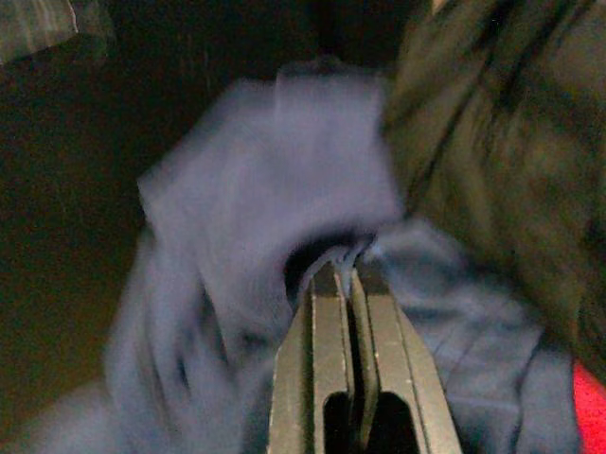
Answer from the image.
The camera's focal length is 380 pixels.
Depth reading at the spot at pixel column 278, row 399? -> 0.067 metres
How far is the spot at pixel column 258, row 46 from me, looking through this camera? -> 0.331 metres
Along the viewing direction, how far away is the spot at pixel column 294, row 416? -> 0.064 metres
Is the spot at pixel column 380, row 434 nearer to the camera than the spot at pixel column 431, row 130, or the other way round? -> the spot at pixel column 380, row 434
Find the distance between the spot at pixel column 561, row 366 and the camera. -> 0.099 metres
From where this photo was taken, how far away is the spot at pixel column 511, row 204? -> 0.114 metres
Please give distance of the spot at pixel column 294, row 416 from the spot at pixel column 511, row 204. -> 0.090 metres
